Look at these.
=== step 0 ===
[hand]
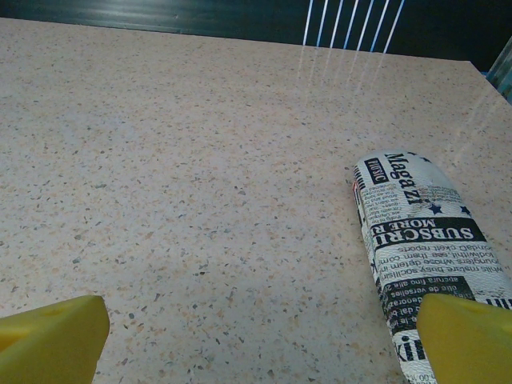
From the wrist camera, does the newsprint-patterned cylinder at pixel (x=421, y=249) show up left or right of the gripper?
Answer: Right
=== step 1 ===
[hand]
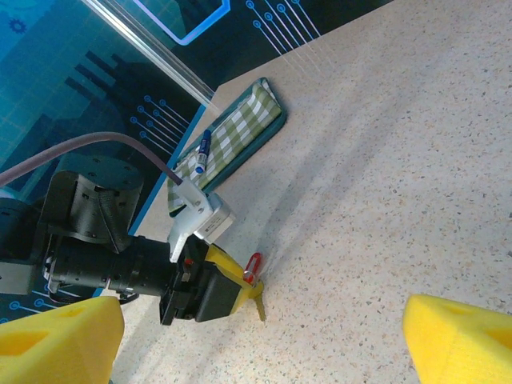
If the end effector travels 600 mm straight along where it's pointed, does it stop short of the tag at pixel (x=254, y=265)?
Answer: No
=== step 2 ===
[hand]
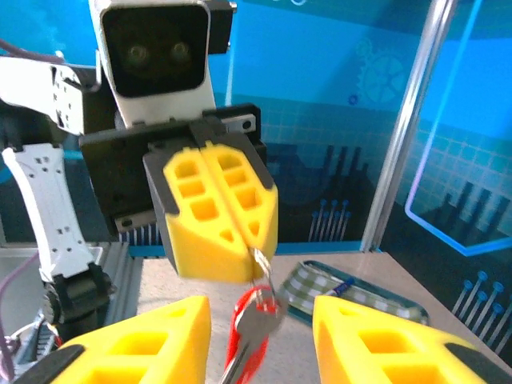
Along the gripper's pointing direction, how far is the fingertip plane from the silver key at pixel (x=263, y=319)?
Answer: 18 mm
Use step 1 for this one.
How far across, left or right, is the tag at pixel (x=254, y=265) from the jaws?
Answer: Left 6 mm
